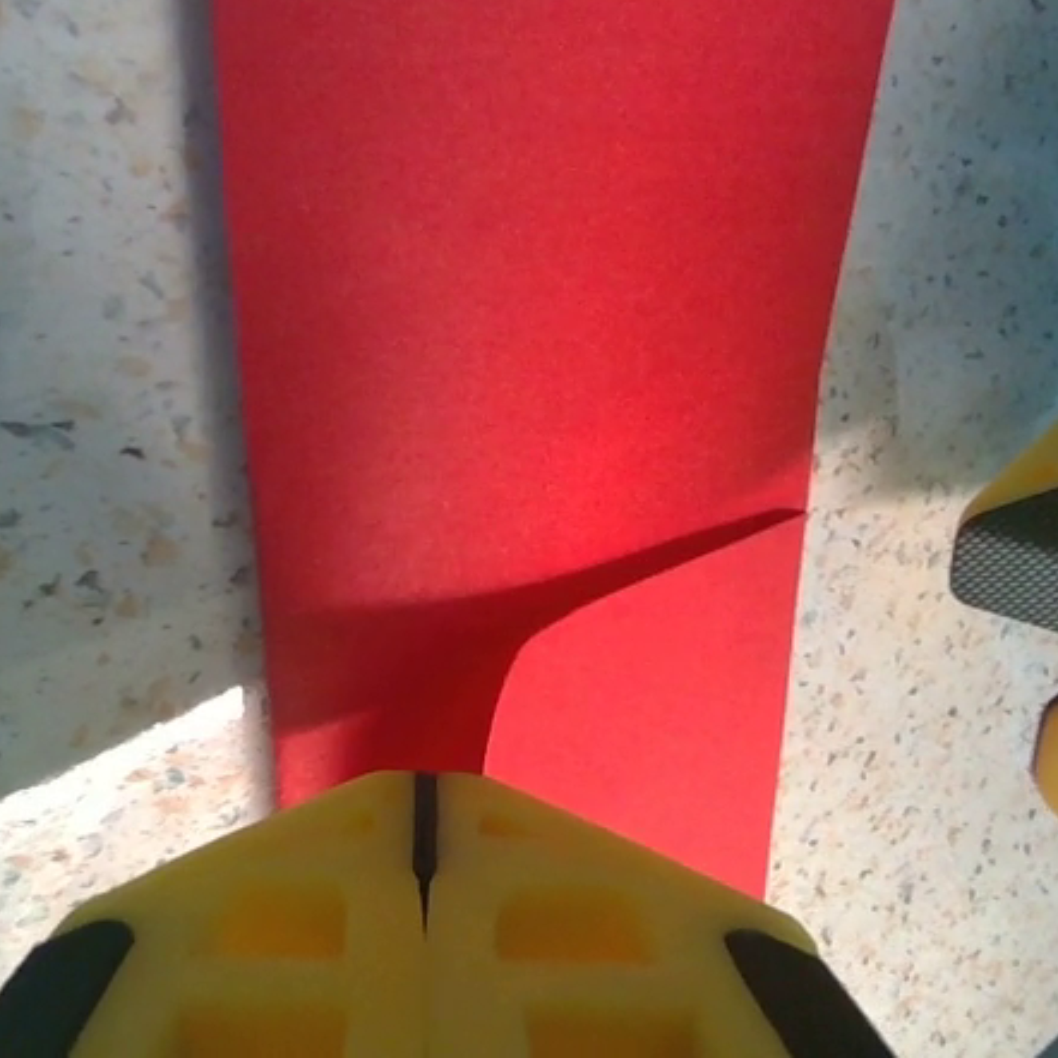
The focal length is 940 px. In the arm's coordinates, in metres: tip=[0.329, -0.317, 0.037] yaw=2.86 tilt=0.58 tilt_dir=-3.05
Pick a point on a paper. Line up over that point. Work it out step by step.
Paper: pixel (536, 267)
Spot straight below the gripper: (325, 719)
Offset right in the image ≈ 0.028 m
Offset up in the image ≈ 0.053 m
Image right, in the arm's axes = (cos(yaw), sin(yaw)) = (cos(2.86), sin(2.86)) = (-0.961, 0.278)
Image up, in the arm's axes = (-sin(yaw), cos(yaw)) = (-0.278, -0.961)
Move = offset right * image right + offset up * image up = 0.028 * (-0.961, 0.278) + 0.053 * (-0.278, -0.961) = (-0.042, -0.043) m
Target = tip + move = (0.329, -0.317) + (-0.042, -0.043) = (0.287, -0.360) m
Length of the move = sqrt((-0.042)^2 + (-0.043)^2) = 0.060 m
Lined up before the move (within 0.02 m)? 0.060 >= 0.02, so no
